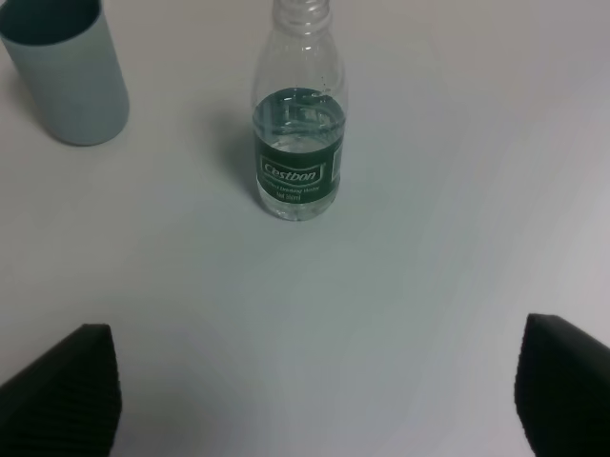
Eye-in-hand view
Please estimate how far the bottle seen at (298, 144) lies from point (386, 78). Give it in centimetres. Reply in plain English. It may not be in the frame, in which case answer "unknown". Estimated: 20.7 cm.
Point (170, 203) to the cup seen at (68, 82), how far? Give it in centimetres. Reply in plain English. It may not be in the frame, in which case answer "unknown". It comes to 10.6 cm.
Depth estimate for point (419, 102), please. Give it in centimetres. Reply in plain English. Looks like 50.8 cm.
In this picture, how far from the camera is point (217, 433)? Give it in centimetres. Reply in plain English. It's 33.3 cm away.
